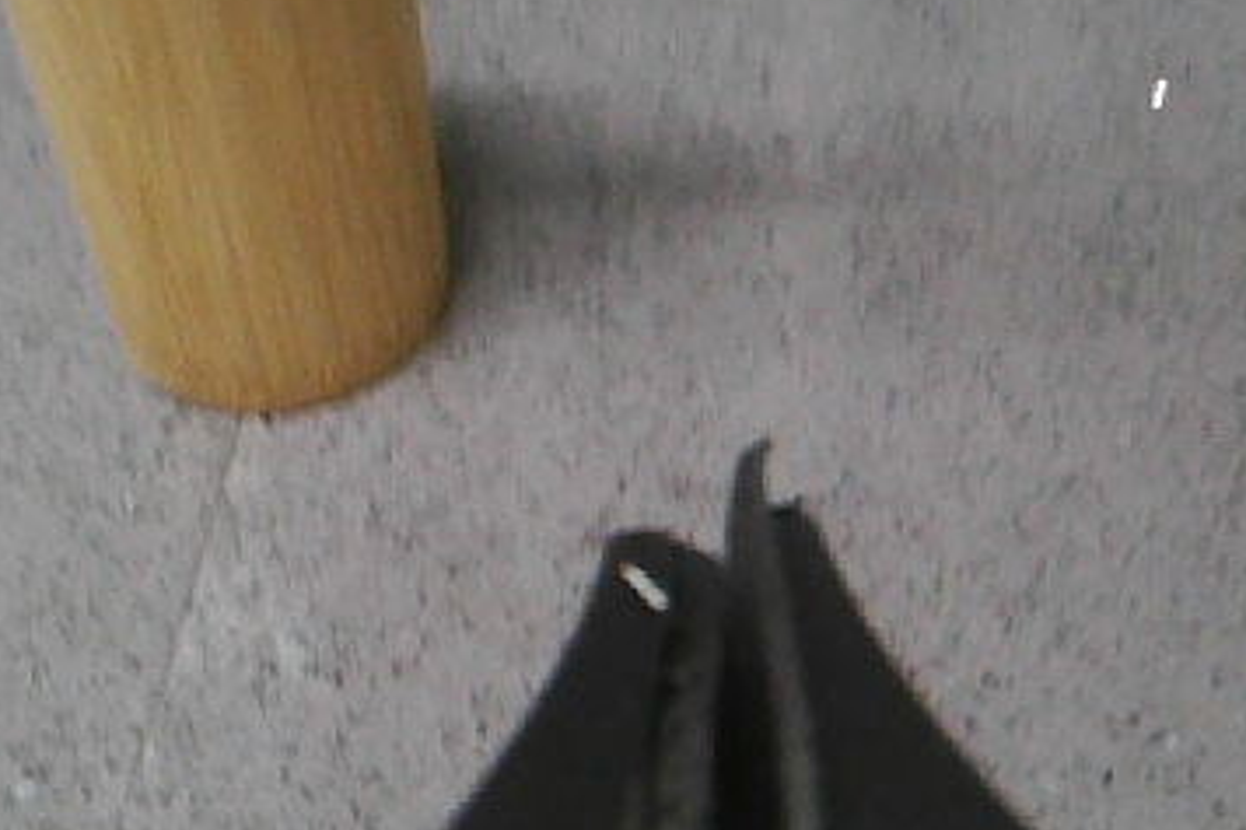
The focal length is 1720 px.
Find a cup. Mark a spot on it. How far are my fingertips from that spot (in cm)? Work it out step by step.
Where the fingertips would meet: pixel (729, 656), depth ≈ 11.7 cm
Cup: pixel (225, 64), depth ≈ 32.5 cm
Ahead = object depth - fingertip depth = 32.5 - 11.7 = 20.8 cm
Right of the fingertips ≈ -9.0 cm
Down from the fingertips ≈ -5.4 cm
Total distance = √(ahead² + right² + down²) = √(20.8² + (-9.0)² + (-5.4)²) = 23.3 cm
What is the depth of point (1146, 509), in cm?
37.8
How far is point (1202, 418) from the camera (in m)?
0.396
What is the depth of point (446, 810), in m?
0.331
